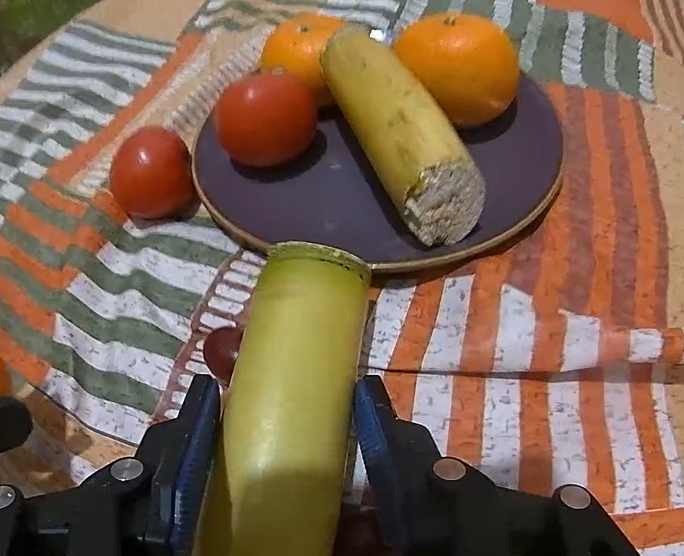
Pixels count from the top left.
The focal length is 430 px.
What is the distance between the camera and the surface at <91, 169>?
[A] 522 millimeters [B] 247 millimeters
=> B
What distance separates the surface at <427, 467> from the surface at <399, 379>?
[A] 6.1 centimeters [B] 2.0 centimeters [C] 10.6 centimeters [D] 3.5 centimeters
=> A
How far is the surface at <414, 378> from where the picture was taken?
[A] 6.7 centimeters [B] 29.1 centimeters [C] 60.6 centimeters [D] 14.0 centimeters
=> D
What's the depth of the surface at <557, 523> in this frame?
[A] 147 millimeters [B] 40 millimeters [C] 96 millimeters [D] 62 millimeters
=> D
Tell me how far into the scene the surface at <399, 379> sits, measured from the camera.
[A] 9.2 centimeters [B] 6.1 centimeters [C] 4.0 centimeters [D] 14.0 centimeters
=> D
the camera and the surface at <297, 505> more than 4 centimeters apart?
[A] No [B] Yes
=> B
